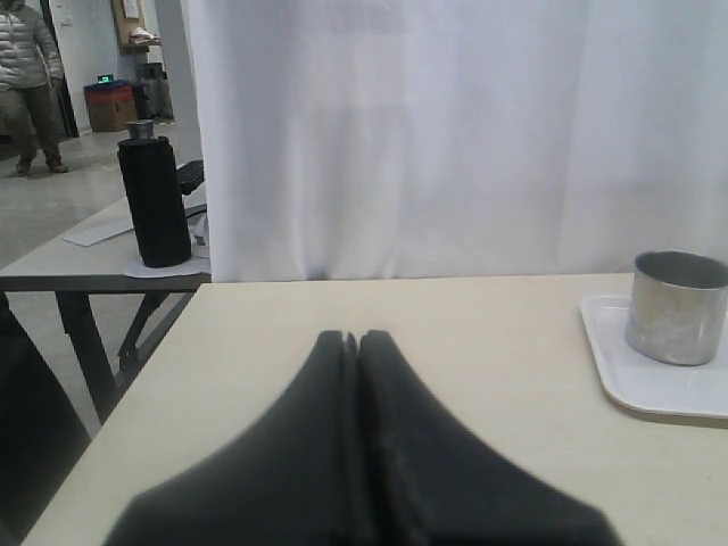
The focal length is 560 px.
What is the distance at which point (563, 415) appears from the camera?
1.485ft

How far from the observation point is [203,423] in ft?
1.523

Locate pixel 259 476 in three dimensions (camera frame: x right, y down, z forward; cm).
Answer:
(-1.1, 2.6, 6.3)

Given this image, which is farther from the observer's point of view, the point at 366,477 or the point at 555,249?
the point at 555,249

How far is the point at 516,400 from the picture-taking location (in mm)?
472

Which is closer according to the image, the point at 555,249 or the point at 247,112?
the point at 247,112

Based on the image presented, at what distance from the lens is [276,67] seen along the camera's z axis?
614 millimetres

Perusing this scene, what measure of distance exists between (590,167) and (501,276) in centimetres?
16.6

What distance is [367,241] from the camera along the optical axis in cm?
69.5

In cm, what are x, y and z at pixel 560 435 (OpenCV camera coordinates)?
(15.2, 14.4, 43.3)

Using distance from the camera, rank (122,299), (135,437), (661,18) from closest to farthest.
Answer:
(135,437)
(661,18)
(122,299)

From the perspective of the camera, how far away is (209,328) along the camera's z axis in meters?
0.615

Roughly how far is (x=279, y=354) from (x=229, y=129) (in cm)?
26.5

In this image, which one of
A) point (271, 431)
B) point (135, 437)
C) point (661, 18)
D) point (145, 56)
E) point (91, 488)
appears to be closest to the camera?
point (271, 431)

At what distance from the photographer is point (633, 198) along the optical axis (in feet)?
2.179

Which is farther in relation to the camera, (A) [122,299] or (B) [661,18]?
(A) [122,299]

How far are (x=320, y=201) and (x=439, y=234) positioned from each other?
15.2cm

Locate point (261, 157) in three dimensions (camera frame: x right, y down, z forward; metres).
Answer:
(-0.118, -0.105, 0.654)

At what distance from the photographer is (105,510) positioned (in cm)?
38.4

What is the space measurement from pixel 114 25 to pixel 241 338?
458.2cm

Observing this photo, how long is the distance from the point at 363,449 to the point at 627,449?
1.270 ft

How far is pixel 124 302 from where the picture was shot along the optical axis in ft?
3.183

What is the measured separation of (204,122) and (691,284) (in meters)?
0.531
